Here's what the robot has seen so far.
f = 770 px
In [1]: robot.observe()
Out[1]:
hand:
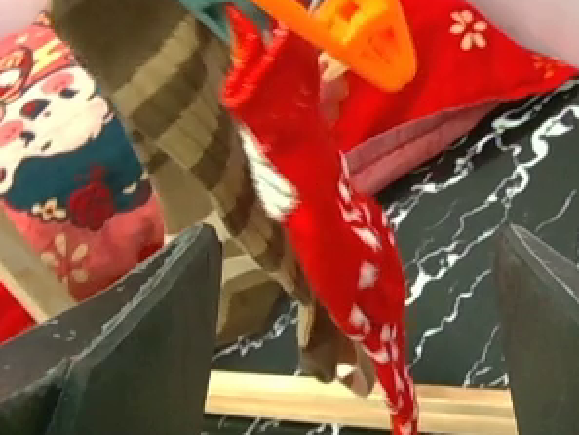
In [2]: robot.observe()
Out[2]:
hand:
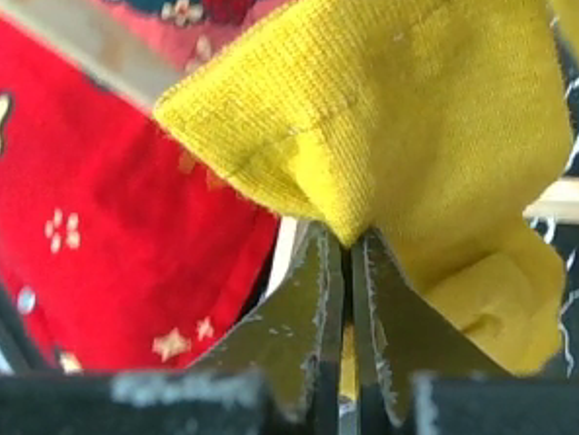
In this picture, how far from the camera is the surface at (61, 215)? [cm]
about 46.5 cm

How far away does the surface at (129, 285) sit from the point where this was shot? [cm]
about 46.7 cm

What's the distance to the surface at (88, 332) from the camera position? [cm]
about 48.2 cm

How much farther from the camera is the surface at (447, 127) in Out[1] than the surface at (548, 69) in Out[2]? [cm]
54.3 cm

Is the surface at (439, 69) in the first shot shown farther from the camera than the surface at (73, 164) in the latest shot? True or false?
true

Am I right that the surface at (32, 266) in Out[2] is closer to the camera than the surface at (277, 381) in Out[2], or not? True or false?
false

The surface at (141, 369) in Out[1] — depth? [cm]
about 10.3 cm

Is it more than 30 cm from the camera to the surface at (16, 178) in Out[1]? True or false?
true

